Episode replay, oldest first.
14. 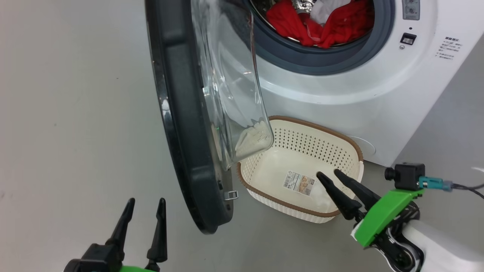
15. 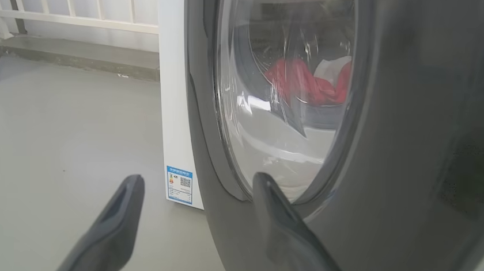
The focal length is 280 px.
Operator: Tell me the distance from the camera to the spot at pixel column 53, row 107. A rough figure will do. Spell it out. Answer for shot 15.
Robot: One hundred one centimetres
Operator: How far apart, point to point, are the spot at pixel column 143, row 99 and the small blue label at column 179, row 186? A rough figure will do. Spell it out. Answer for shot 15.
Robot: Sixty-one centimetres
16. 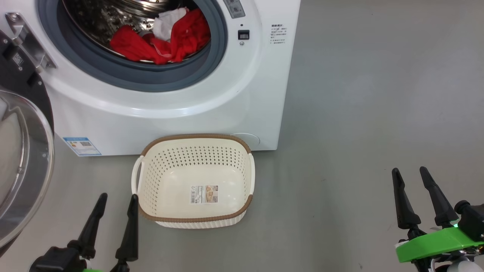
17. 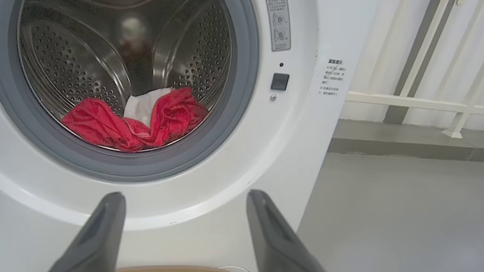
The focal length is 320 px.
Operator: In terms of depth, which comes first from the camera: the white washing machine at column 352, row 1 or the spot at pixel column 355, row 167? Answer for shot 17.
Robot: The white washing machine at column 352, row 1
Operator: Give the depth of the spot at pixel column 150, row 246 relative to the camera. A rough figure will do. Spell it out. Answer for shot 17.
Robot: Forty-seven centimetres
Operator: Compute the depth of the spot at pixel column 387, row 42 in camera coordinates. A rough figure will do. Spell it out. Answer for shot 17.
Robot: One hundred forty centimetres
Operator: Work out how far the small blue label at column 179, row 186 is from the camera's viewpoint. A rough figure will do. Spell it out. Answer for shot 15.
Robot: Sixty-six centimetres
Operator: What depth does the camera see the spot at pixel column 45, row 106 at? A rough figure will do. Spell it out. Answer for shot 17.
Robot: Forty centimetres
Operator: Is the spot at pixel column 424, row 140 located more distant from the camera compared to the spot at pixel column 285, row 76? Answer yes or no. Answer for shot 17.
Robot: Yes
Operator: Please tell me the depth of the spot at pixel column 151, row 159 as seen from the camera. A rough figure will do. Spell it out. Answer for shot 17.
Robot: Forty-four centimetres
